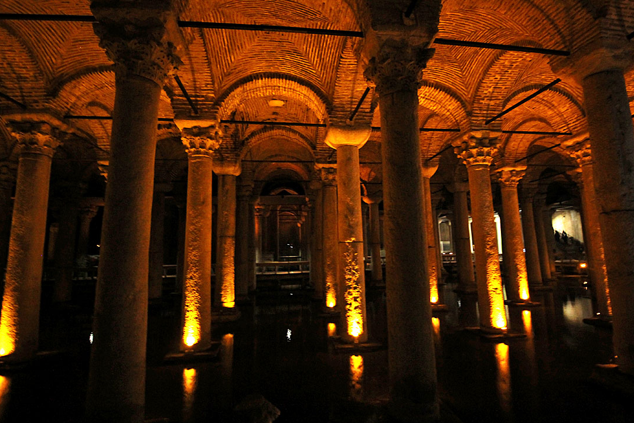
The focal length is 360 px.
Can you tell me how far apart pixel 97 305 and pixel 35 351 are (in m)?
4.79

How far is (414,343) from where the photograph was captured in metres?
3.82

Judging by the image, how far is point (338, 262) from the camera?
24.6 ft

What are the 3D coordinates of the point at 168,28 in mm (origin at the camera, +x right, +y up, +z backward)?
(-1749, 2161, -4236)

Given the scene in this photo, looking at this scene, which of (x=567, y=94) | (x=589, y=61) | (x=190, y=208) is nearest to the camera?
(x=589, y=61)

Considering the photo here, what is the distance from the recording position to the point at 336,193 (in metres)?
10.8

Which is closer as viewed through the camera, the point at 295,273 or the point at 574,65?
the point at 574,65

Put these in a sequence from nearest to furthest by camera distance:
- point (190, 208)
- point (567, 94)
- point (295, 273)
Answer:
point (190, 208), point (567, 94), point (295, 273)

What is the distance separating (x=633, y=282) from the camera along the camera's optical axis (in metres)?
4.32

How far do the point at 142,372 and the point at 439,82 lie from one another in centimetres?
788

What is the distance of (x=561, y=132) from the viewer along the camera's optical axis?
31.0 feet

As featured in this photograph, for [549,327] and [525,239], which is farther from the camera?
[525,239]

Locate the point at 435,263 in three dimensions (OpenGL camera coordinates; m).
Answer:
(3.82, -1.68, -11.45)

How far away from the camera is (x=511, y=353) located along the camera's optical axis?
6359 millimetres

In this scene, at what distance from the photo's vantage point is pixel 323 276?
13591mm

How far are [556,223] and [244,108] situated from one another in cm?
2894

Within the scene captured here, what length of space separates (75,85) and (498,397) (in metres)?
8.99

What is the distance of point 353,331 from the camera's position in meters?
7.16

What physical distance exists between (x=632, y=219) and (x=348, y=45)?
5078 millimetres

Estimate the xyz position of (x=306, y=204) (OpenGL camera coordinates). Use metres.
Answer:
(-0.59, 0.42, -20.03)

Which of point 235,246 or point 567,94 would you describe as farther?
point 235,246

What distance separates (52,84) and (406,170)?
7046 mm

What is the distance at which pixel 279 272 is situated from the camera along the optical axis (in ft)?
71.3
